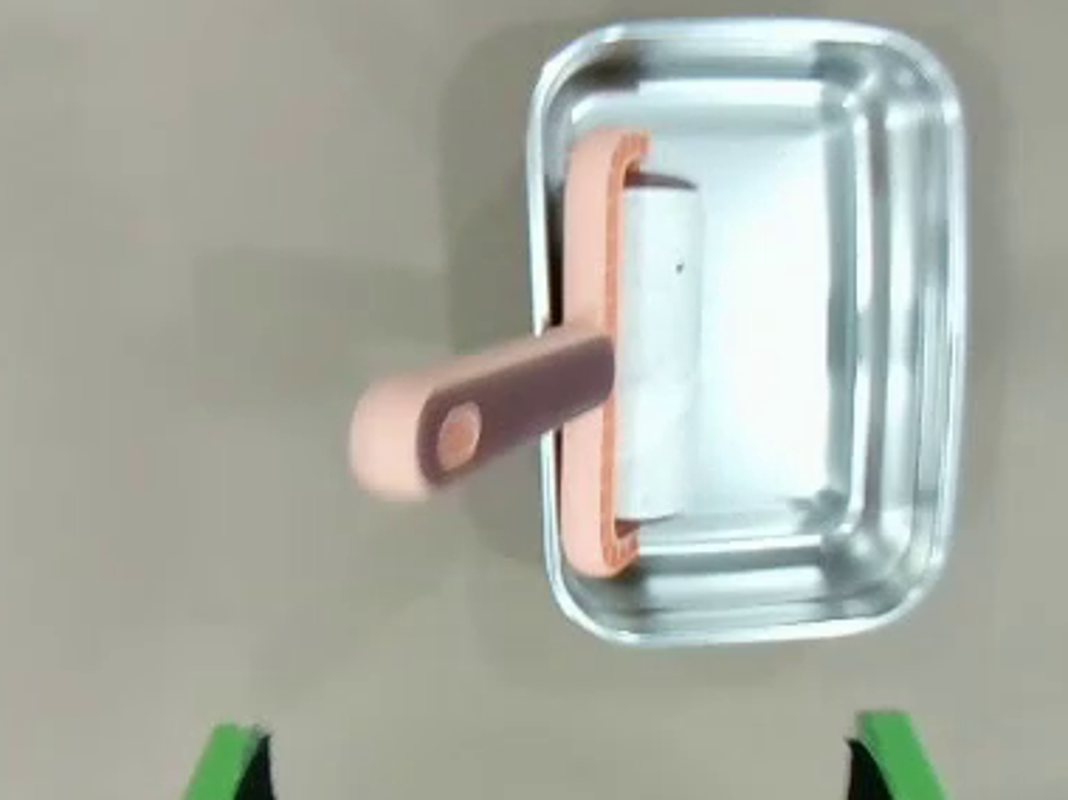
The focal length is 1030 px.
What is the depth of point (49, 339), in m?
0.33
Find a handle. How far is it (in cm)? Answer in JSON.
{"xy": [480, 409], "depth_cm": 20.5}
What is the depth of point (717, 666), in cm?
37.5
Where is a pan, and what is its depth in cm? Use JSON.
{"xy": [889, 446], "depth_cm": 34.0}
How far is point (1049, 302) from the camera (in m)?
0.35
